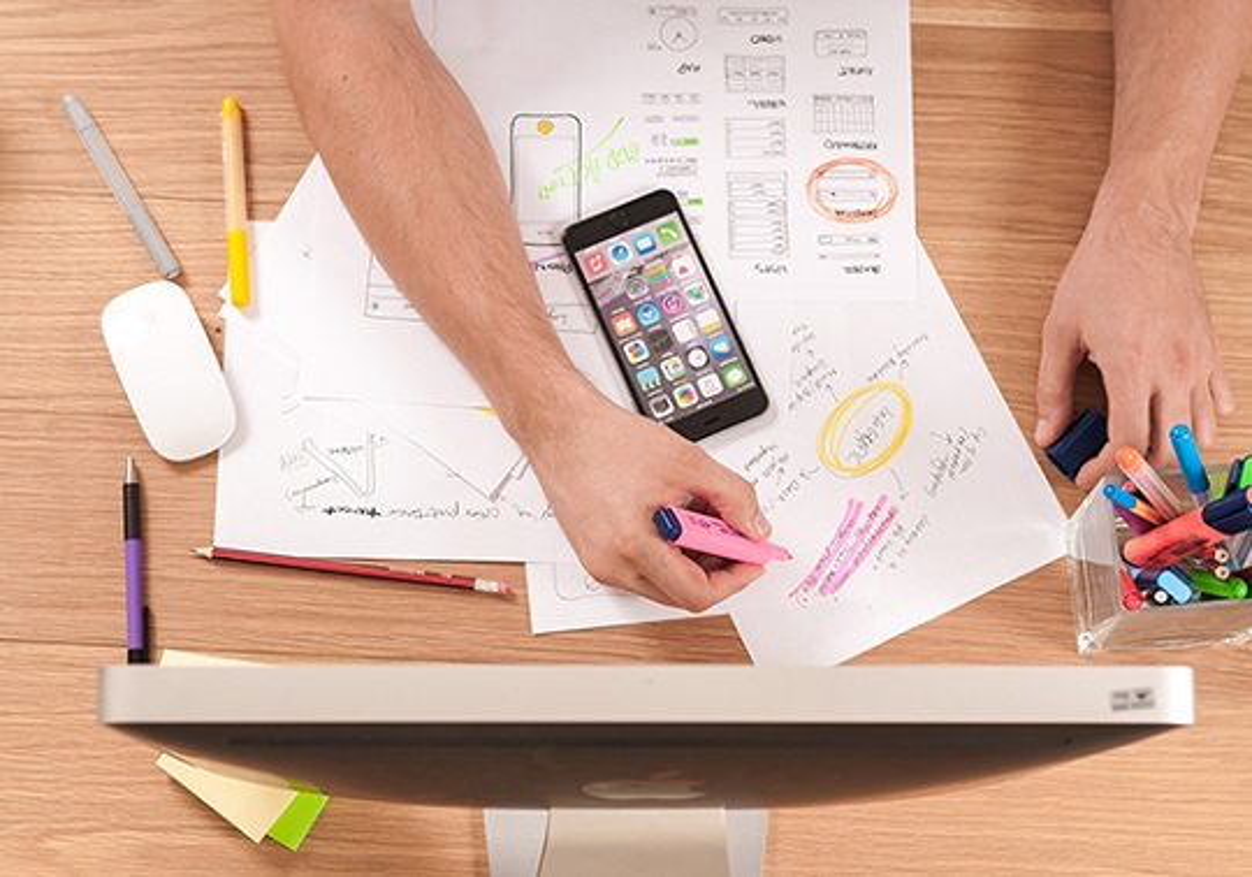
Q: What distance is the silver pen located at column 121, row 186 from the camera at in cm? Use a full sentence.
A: The silver pen located at column 121, row 186 has a depth from the camera of 133 cm.
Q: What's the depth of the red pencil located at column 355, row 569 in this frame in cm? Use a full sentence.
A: The z-distance from the camera to the red pencil located at column 355, row 569 is 127 cm.
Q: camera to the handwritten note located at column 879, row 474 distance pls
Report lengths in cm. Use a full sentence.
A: From where the picture was taken, the handwritten note located at column 879, row 474 is about 130 cm away.
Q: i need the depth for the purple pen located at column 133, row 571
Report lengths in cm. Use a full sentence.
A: The purple pen located at column 133, row 571 appears at a camera distance of 127 cm.
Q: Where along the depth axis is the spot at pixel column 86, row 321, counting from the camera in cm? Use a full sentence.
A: The photo places the spot at pixel column 86, row 321 at a depth of 132 cm.
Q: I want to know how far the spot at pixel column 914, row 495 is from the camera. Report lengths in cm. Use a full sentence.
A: The spot at pixel column 914, row 495 is at a depth of 130 cm.
